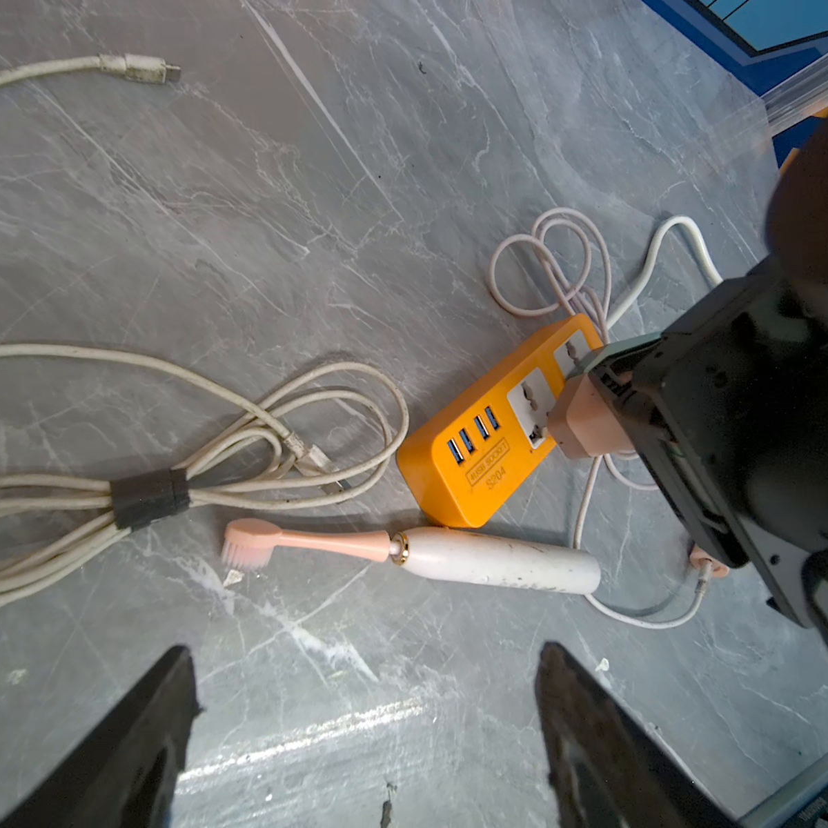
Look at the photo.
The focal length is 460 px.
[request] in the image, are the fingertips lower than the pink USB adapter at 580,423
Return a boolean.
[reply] True.
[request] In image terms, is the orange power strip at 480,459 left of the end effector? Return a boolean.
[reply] False
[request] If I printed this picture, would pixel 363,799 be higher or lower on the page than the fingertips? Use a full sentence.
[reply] In the picture, pixel 363,799 appears lower than the fingertips.
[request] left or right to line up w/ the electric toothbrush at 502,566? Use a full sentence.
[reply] In this image, the electric toothbrush at 502,566 sits on the gripper's right.
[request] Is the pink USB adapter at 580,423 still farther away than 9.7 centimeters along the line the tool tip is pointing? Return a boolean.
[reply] True
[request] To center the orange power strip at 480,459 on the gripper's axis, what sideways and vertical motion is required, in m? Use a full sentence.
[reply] Move the gripper 0.06 meters to the right and 0.04 meters down.
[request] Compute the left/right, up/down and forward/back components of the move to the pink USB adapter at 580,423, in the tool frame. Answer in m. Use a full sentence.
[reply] It's 0.11 meters to the right, 0.03 meters down and 0.15 meters forward.
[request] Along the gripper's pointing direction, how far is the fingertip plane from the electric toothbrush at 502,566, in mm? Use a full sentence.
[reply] The forward distance from the fingertips along the tool axis to the electric toothbrush at 502,566 is 119 millimeters.
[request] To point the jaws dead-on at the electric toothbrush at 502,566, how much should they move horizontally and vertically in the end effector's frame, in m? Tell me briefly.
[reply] Move 0.07 meters to the right and 0.09 meters down.
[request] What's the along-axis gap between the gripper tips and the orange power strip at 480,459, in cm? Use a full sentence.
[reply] The gripper's remaining advance to be level with the orange power strip at 480,459 is 14 centimeters.
